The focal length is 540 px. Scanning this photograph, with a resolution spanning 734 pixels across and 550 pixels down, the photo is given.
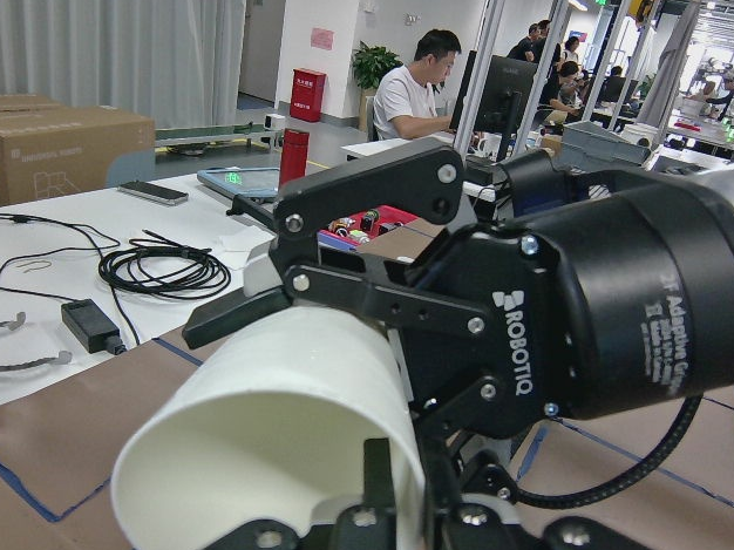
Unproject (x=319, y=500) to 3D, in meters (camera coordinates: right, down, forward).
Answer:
(-0.016, 0.078, 0.187)

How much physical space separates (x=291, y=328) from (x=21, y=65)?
148.62 inches

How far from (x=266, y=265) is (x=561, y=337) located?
0.095m

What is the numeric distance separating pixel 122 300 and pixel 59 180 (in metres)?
2.132

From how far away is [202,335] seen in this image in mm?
169

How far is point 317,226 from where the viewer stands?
16.1cm

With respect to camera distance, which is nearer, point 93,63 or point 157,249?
point 157,249

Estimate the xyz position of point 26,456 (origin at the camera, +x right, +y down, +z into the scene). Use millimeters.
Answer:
(-319, 170, 508)

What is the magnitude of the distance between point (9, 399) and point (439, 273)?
700 millimetres

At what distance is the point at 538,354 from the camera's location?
179 millimetres

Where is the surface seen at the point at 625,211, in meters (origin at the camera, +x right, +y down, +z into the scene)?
(0.080, -0.020, 0.168)

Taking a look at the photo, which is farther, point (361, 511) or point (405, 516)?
point (405, 516)

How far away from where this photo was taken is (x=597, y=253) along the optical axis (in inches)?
6.30

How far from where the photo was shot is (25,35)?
10.140 feet

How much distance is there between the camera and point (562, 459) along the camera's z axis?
25.49 inches

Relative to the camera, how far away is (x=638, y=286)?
15.5 centimetres

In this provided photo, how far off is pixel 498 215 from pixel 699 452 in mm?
637

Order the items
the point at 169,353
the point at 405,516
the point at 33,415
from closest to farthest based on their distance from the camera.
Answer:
the point at 405,516, the point at 33,415, the point at 169,353

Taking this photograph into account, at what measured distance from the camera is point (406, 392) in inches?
7.13

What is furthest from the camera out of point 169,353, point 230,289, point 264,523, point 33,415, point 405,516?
point 230,289

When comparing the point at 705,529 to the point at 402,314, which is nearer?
the point at 402,314

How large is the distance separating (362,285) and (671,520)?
60.3cm

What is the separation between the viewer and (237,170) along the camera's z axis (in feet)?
5.131
